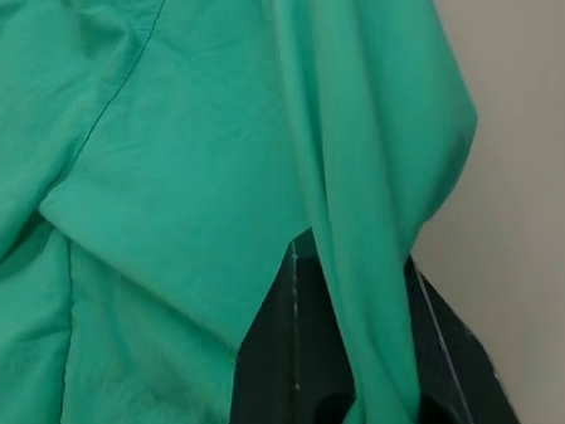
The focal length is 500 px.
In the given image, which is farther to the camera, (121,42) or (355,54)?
(121,42)

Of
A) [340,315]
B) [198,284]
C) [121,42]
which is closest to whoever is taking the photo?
[340,315]

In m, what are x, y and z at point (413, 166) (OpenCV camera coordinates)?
(0.021, -0.007, 0.078)

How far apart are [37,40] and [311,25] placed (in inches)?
6.57

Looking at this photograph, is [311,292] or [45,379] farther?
[45,379]

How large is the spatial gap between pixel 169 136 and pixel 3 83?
0.097 meters

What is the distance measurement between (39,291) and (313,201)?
0.133 metres

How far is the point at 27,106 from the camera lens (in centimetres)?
19.5

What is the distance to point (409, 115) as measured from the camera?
8.1 cm

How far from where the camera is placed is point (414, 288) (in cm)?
6.9

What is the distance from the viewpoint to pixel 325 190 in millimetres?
74

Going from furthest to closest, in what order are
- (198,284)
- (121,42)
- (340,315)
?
1. (121,42)
2. (198,284)
3. (340,315)

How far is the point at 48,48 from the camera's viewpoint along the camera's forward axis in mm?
201

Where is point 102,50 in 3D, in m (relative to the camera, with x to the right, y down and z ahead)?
(-0.069, -0.062, 0.187)

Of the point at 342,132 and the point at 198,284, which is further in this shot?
the point at 198,284

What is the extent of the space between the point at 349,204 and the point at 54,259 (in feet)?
0.452

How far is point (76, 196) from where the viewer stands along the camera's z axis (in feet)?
0.549

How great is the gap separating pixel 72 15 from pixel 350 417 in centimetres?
19.5

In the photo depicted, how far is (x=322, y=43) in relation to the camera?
0.256 ft

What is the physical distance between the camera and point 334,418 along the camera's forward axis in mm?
60

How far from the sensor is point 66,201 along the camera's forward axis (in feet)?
0.551

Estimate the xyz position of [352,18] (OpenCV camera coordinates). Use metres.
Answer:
(0.011, -0.031, 0.078)

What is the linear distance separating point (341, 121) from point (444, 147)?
19mm
